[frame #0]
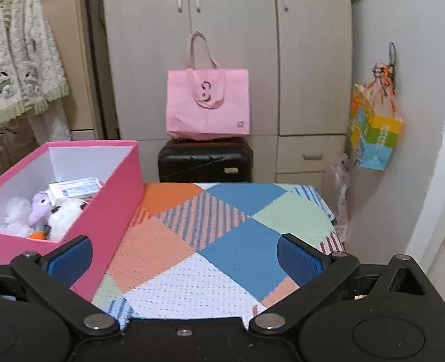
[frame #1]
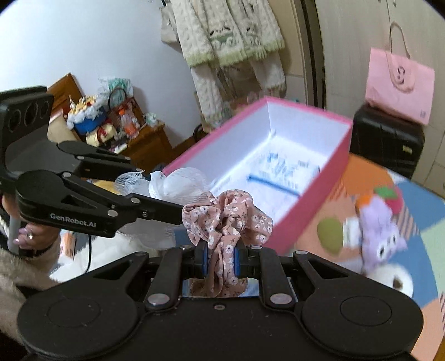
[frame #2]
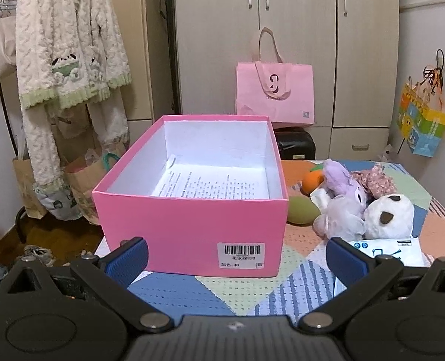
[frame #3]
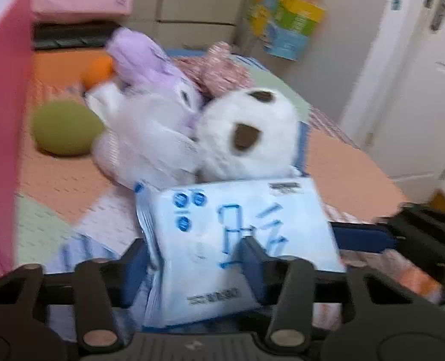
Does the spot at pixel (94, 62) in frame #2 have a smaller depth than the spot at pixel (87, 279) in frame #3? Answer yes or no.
no

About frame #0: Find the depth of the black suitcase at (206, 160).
1.057 metres

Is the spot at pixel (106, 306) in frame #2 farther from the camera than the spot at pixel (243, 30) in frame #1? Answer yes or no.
no

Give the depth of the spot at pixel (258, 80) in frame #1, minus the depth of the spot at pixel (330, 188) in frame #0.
-0.177 metres

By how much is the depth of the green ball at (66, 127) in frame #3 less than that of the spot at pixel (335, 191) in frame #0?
1.079 metres

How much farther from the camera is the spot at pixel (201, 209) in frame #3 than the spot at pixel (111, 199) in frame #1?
0.031 metres

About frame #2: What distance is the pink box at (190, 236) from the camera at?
0.284 metres

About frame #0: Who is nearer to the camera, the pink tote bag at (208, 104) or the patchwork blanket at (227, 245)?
the patchwork blanket

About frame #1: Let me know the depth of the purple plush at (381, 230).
0.216 metres

